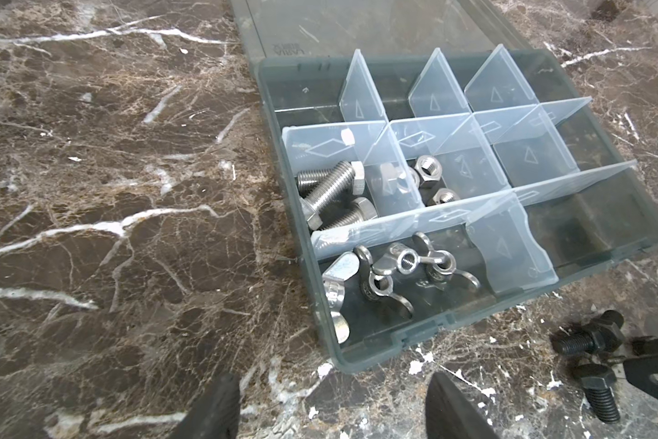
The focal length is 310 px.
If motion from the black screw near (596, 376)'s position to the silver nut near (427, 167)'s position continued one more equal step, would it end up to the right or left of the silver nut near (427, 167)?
left
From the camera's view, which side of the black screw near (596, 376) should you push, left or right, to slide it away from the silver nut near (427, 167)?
left
